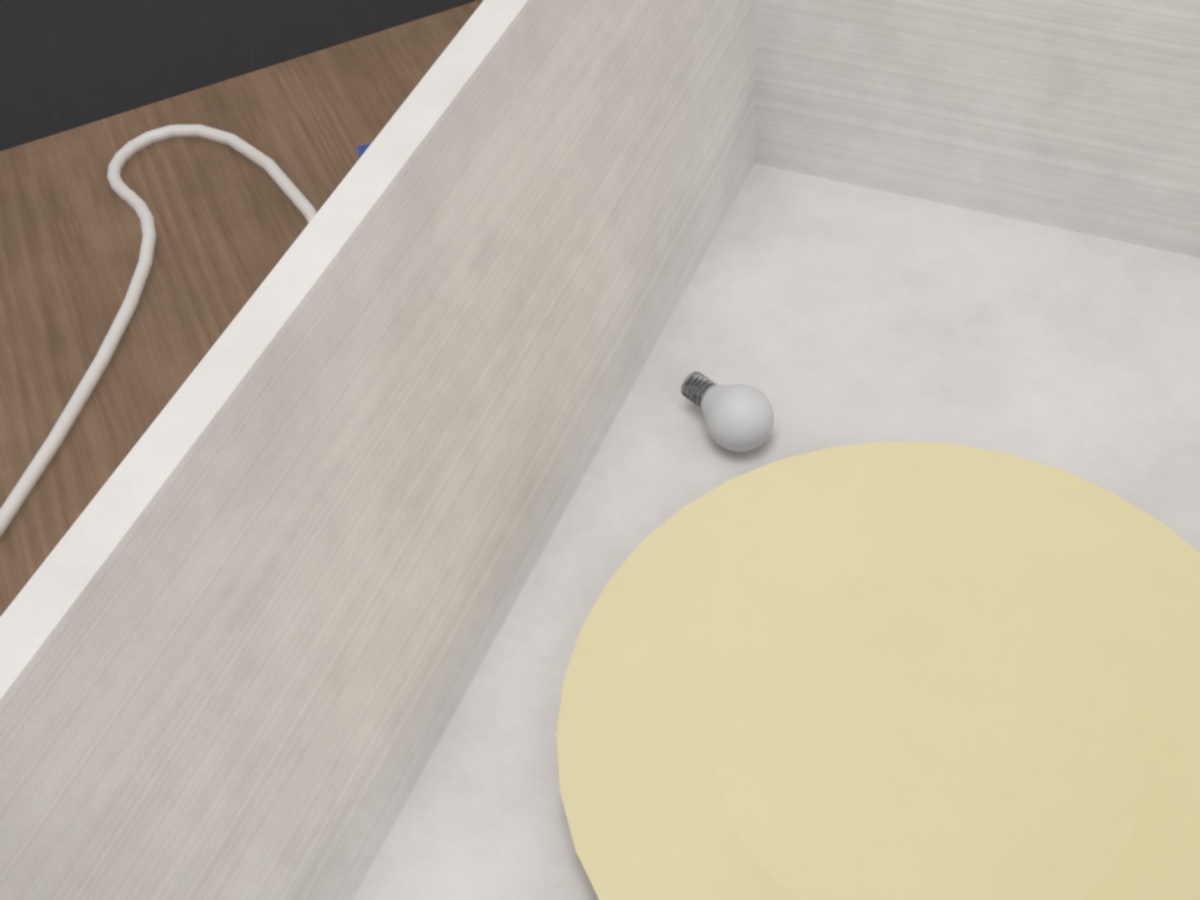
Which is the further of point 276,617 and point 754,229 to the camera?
point 754,229

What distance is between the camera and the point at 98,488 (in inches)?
25.02

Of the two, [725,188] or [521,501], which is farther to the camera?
[725,188]

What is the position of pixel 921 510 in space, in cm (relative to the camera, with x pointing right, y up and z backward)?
(12.0, -2.3, -58.0)

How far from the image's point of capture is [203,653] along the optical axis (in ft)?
1.243

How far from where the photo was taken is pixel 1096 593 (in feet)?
1.814

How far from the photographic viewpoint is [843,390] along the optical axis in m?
0.636

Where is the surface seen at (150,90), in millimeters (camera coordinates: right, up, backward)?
(-265, 212, -914)

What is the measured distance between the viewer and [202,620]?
14.73 inches

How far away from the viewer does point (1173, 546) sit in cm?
55.5

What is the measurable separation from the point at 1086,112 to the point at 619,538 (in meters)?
0.263

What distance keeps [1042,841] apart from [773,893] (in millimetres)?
89

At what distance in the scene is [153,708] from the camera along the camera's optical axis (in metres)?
0.364

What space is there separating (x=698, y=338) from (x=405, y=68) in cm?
25.3

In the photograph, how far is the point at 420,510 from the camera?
18.79 inches

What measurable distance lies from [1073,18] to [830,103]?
0.380 feet

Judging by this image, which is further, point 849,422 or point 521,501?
point 849,422
